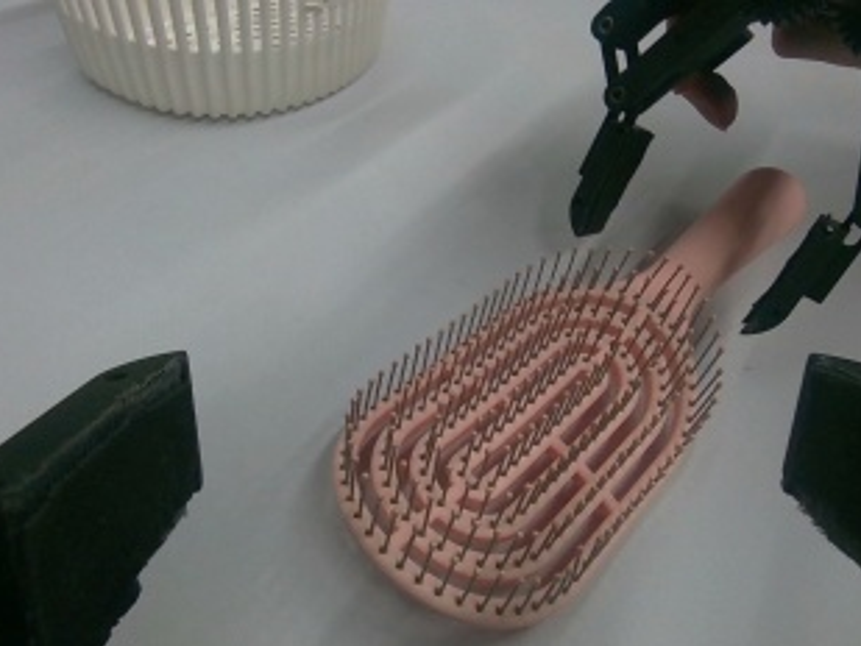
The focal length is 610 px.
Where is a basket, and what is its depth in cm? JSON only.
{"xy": [221, 59], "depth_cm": 23.3}
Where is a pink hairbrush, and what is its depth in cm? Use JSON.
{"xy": [522, 430], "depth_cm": 16.7}
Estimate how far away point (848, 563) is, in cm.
16.9
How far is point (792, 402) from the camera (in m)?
0.205
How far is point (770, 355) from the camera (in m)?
0.219
